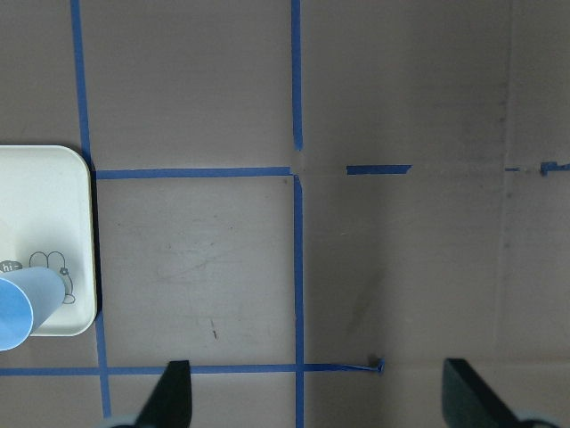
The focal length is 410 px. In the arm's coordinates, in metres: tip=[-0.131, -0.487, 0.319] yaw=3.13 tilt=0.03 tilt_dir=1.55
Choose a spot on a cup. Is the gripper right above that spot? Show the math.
Cup: at (32, 292)
Spot straight below the gripper: (298, 227)
Gap right in the picture: about -0.272 m
Gap up in the picture: about -0.053 m
Picture right, in the arm's axes = (cos(yaw), sin(yaw)) = (cos(3.13), sin(3.13)) = (-1.000, 0.012)
Picture up, in the arm's axes = (-sin(yaw), cos(yaw)) = (-0.012, -1.000)
Move = gap right * picture right + gap up * picture up = -0.272 * (-1.000, 0.012) + (-0.053) * (-0.012, -1.000) = (0.273, 0.050) m
New position = tip + move = (-0.131, -0.487) + (0.273, 0.050) = (0.142, -0.437) m
Distance to move = sqrt(0.273^2 + 0.050^2) = 0.278 m
Lined up (within 0.02 m)? 0.278 >= 0.02, so no
